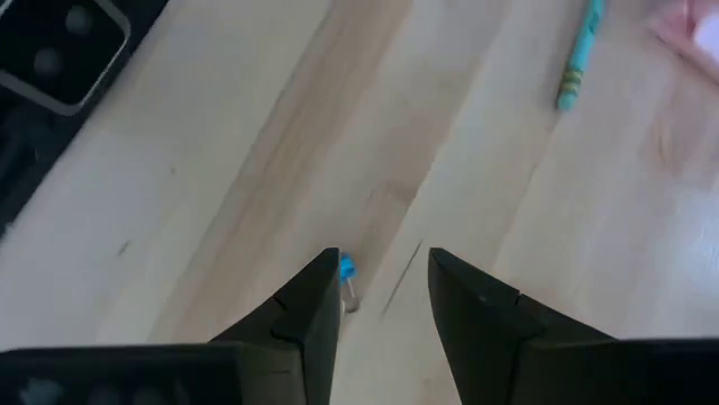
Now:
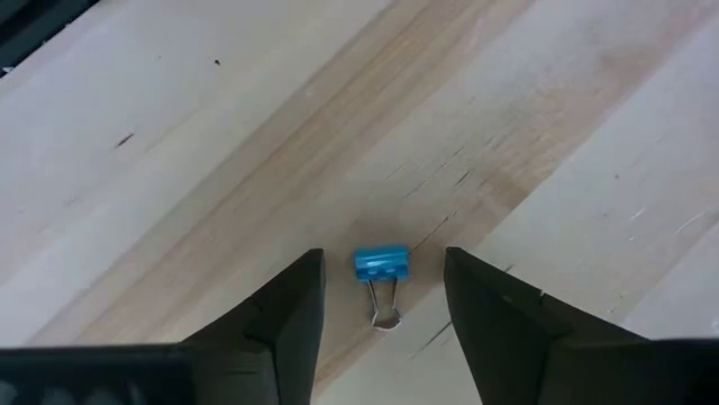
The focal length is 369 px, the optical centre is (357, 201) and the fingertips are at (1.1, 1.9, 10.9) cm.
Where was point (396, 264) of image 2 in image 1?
[349, 268]
